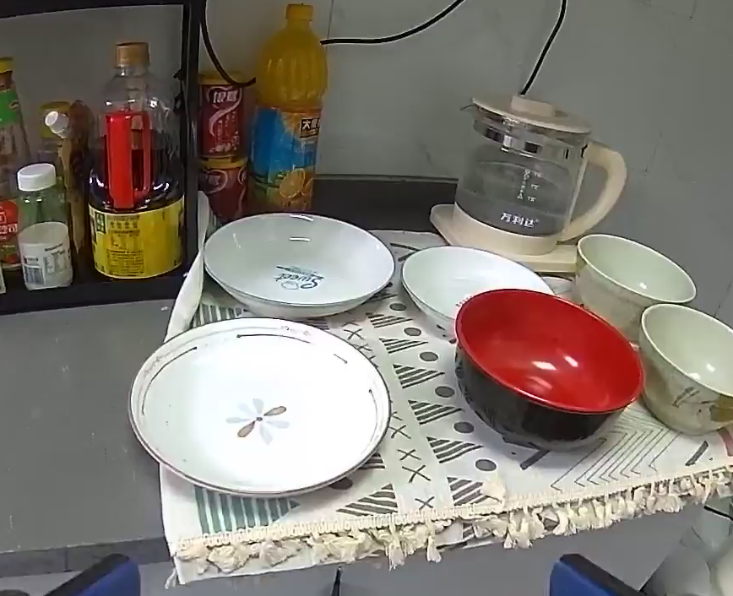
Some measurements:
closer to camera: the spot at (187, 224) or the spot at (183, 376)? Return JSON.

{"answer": "spot at (183, 376)"}

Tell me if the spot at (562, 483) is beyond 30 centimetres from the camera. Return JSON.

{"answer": true}

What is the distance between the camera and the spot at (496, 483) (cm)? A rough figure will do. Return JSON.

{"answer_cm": 45}

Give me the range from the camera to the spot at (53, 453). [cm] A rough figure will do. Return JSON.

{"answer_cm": 42}

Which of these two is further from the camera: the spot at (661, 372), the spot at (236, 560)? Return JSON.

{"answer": "spot at (661, 372)"}

